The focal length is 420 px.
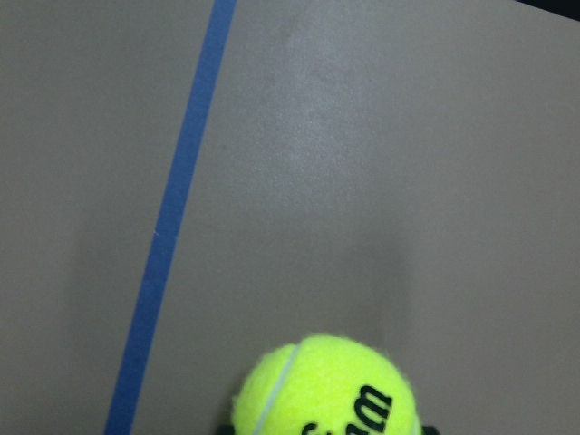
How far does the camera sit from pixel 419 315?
0.195 meters

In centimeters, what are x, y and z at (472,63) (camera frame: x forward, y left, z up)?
(22.3, -9.7, 8.1)

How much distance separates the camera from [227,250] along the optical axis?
18.5 centimetres

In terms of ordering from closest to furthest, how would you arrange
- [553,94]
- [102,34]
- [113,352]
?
1. [113,352]
2. [102,34]
3. [553,94]

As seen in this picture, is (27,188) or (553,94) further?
(553,94)

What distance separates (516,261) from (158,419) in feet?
0.595

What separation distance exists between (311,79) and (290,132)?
30mm

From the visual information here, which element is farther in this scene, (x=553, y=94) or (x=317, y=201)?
(x=553, y=94)

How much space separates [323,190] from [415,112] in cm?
6.4

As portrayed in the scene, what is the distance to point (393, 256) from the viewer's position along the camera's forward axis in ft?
0.649

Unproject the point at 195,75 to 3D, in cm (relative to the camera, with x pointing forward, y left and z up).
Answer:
(19.5, 4.4, 6.5)

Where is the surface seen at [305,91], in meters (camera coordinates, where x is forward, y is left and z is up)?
(0.204, -0.008, 0.061)

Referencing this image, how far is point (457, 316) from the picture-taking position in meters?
0.199

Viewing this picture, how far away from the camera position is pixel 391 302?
19.4 cm

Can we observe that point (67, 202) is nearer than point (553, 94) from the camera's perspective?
Yes

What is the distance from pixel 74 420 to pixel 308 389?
9.8 centimetres

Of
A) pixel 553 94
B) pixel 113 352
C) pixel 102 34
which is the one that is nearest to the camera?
pixel 113 352

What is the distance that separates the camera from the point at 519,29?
9.15 inches

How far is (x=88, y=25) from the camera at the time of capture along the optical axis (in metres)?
0.190

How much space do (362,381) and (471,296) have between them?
9.1 centimetres

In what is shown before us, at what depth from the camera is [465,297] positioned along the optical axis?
0.659ft

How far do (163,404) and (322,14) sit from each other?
0.196 m

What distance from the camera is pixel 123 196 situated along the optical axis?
181 millimetres
